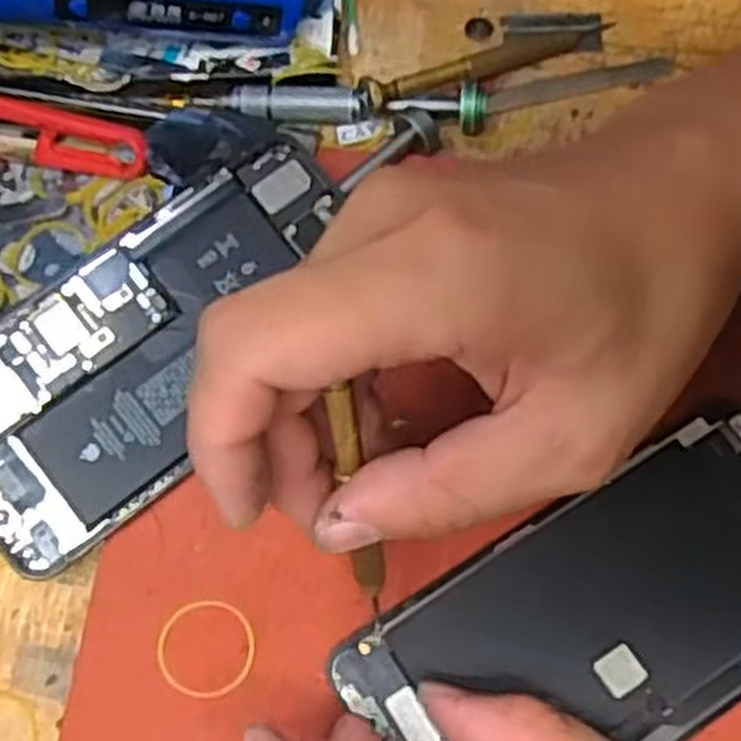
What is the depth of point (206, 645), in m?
0.29
